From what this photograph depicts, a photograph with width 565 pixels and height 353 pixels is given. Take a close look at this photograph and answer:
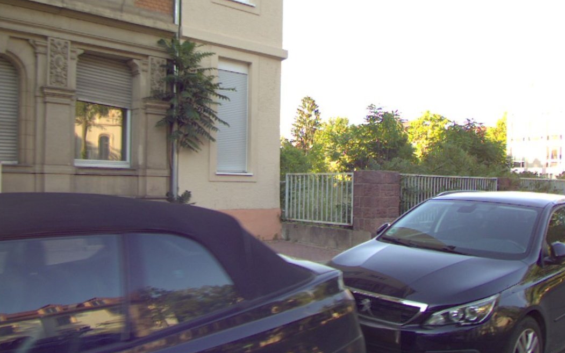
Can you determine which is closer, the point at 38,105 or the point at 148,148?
the point at 38,105

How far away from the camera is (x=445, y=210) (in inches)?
237

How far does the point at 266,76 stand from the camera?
12465mm

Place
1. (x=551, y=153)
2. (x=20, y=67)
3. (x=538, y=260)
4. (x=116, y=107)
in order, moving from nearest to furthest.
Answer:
(x=538, y=260) → (x=20, y=67) → (x=116, y=107) → (x=551, y=153)

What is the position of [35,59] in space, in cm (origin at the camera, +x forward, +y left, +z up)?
(911, 433, 196)

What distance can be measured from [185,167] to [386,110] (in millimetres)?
25008

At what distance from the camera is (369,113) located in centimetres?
3488

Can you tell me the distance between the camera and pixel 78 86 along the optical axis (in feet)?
32.6

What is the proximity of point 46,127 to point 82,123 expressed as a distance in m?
1.35

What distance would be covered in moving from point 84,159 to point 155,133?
1442 mm

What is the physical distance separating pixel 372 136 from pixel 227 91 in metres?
22.7

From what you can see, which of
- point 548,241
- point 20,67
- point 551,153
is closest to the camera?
point 548,241

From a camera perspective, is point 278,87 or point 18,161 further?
point 278,87

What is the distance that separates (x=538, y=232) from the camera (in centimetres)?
466

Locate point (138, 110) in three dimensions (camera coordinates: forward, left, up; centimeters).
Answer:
(1044, 286, 126)

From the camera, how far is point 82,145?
34.1ft

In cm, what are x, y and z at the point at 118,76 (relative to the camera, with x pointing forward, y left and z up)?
(1048, 328, 192)

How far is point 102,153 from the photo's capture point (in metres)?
10.7

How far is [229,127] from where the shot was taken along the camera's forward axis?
1195cm

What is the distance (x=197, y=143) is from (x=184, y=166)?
55 centimetres

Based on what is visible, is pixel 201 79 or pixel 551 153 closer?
pixel 201 79

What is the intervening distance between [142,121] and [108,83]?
953 millimetres

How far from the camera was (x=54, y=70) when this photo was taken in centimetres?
918
